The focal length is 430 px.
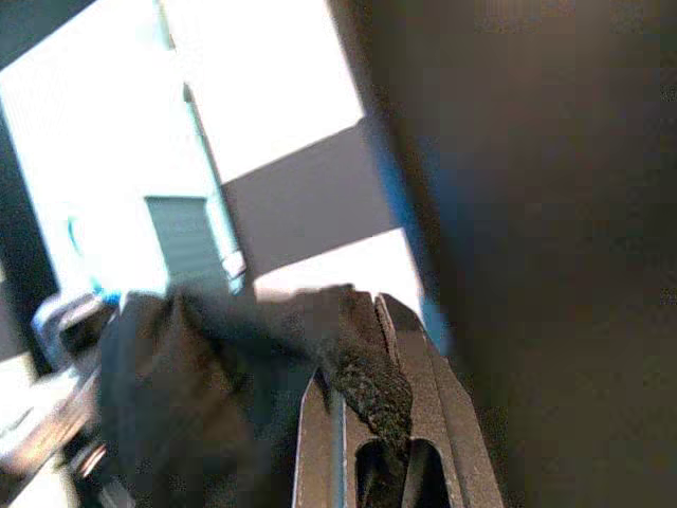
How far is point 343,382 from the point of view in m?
0.070

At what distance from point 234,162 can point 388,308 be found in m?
0.839

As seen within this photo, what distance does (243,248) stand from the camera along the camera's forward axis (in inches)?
35.06

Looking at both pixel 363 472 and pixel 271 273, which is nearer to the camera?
pixel 363 472

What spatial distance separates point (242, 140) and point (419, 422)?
861 mm

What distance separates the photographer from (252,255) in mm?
883

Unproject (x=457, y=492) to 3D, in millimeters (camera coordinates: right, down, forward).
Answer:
(18, 36, 63)

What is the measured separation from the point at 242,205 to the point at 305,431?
2.763 feet

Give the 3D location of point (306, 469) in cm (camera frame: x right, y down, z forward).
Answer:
(-0.5, 3.3, 6.4)

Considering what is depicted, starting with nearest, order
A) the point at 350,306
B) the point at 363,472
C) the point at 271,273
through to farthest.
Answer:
the point at 363,472
the point at 350,306
the point at 271,273

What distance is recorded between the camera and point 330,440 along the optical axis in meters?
0.067

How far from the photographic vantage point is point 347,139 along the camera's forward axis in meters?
0.798

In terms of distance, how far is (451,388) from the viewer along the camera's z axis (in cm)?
7.7

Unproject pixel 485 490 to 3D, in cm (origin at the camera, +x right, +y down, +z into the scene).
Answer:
(2.2, 3.7, 6.4)

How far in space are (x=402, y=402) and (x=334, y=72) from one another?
796mm

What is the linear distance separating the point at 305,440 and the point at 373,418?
1.1 centimetres

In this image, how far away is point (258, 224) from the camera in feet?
2.863

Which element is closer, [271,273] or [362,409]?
[362,409]

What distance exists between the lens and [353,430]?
67mm

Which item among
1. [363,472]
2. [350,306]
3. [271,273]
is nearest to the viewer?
[363,472]

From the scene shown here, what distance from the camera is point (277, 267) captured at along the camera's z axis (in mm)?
862
